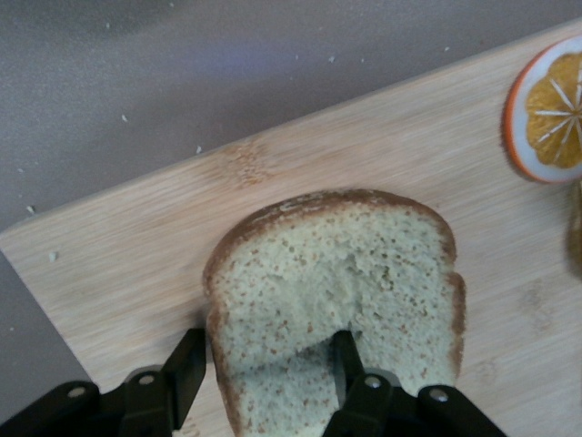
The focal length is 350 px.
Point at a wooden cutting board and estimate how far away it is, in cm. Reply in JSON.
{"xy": [120, 293], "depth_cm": 14.5}
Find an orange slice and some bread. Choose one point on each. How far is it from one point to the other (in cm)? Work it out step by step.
Orange slice: at (542, 120), depth ≈ 14.6 cm
Bread: at (322, 263), depth ≈ 14.1 cm
Offset across the image ≈ 11.0 cm
Depth offset = 14.6 - 14.1 = 0.5 cm
Total distance = sqrt(offset across the image^2 + depth offset^2) = sqrt(11.0^2 + 0.5^2) = 11.0 cm
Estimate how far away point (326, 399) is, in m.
0.154
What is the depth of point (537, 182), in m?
0.159
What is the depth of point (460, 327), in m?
0.162
